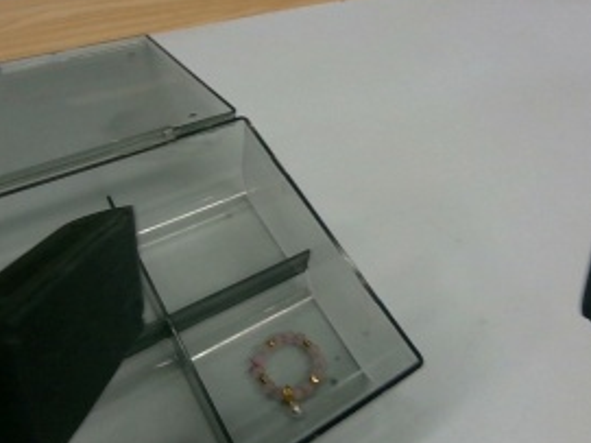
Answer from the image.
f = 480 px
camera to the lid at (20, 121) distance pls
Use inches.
9.6
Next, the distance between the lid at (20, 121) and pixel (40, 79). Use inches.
1.3
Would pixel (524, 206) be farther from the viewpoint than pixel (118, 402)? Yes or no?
Yes.
